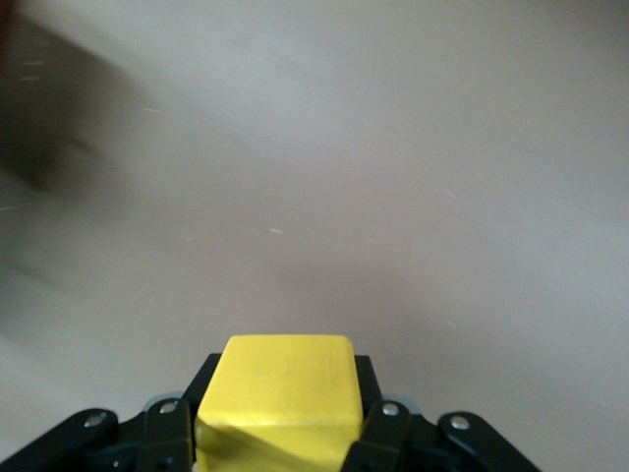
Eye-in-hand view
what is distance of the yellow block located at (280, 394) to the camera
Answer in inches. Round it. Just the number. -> 5
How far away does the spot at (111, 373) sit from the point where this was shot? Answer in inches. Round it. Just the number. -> 18
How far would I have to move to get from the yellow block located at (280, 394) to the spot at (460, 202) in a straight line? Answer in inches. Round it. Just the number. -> 13
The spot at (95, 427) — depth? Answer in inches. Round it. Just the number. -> 4
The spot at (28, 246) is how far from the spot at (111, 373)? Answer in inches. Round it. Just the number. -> 7
